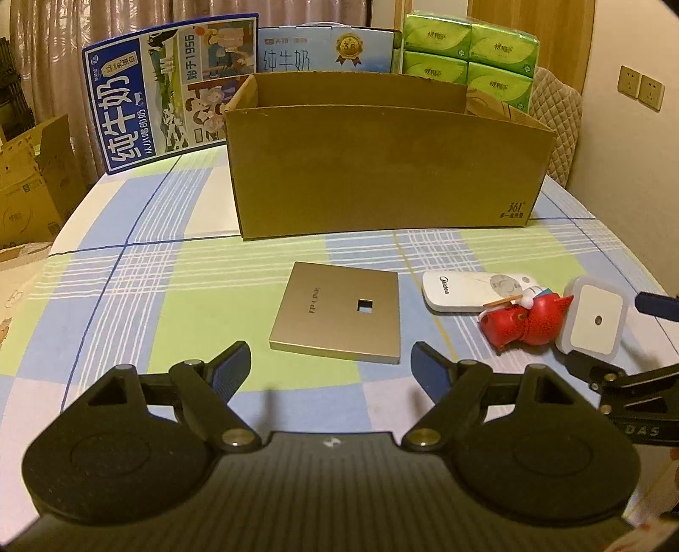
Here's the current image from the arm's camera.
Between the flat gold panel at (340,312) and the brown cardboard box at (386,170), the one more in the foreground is the flat gold panel.
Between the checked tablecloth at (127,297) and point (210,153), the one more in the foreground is the checked tablecloth at (127,297).
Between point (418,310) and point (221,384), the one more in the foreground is point (221,384).
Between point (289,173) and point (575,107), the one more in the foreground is point (289,173).
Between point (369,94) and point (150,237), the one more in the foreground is point (150,237).
